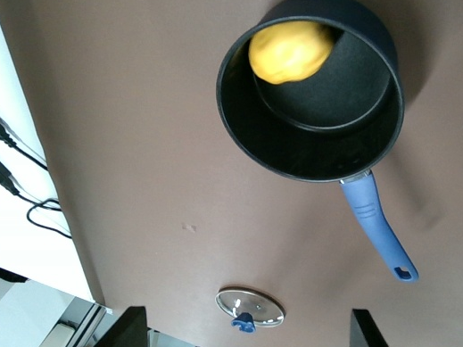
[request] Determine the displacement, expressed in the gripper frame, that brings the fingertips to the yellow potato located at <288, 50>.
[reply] 2.5 cm to the right, then 16.3 cm up, then 15.3 cm forward
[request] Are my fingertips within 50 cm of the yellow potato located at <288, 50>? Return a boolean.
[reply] true
